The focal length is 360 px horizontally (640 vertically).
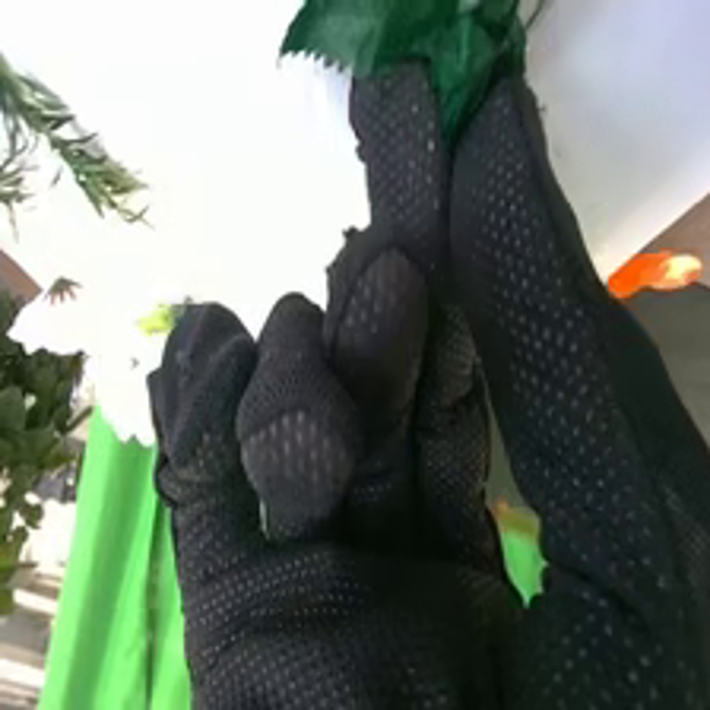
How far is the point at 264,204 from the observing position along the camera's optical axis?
141mm

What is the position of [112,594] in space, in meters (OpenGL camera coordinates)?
(-0.855, -0.472, -1.233)

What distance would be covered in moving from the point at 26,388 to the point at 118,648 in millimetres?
1904

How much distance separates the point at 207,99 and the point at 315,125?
0.035 m

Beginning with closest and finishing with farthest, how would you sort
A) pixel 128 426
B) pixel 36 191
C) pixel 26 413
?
pixel 36 191
pixel 128 426
pixel 26 413

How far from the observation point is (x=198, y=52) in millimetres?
105

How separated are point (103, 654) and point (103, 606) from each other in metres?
0.087

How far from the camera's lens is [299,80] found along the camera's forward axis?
105mm

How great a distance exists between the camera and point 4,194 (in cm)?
14.6

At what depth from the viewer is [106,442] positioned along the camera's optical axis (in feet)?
4.134

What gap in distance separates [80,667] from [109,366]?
1.275 metres

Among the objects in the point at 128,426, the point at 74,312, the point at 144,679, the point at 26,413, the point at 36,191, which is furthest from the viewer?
the point at 26,413

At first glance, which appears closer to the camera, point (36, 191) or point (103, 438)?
point (36, 191)

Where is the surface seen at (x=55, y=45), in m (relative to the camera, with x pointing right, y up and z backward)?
(-0.094, 0.053, -0.110)

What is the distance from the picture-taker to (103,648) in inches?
47.32

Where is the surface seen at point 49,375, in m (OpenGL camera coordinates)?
(-2.127, -0.088, -2.438)

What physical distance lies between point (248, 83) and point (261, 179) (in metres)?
0.026

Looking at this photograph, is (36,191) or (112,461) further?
(112,461)

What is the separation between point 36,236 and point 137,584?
1276 mm

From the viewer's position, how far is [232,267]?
17.5 cm

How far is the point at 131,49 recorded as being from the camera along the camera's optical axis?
10.7 centimetres

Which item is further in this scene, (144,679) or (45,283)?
(144,679)

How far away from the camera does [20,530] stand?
7.886 feet
